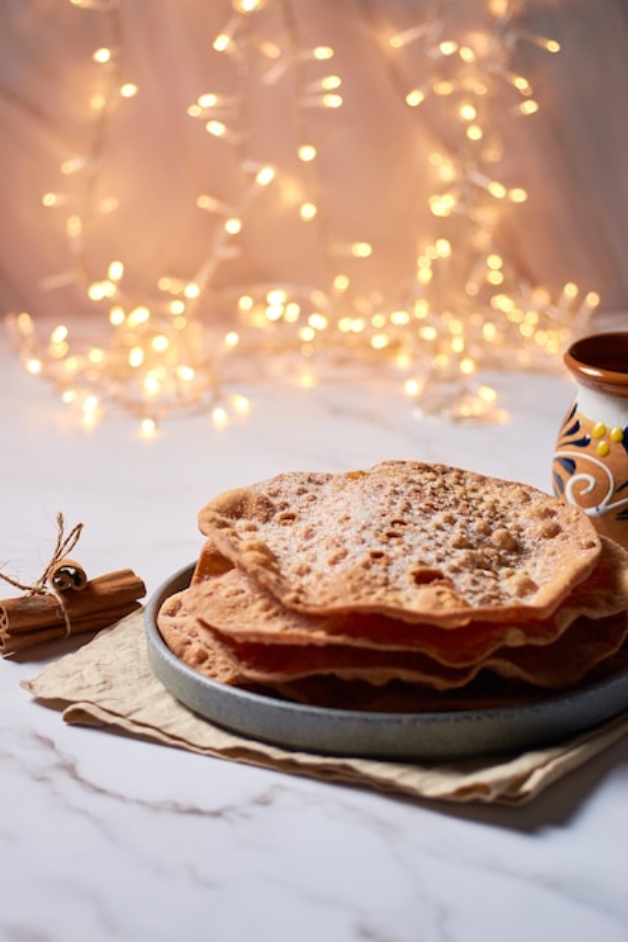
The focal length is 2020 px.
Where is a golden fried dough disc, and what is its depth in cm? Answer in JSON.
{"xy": [407, 542], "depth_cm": 90.4}
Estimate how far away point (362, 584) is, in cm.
86.2
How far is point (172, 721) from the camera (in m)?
0.889
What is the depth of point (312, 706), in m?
0.858
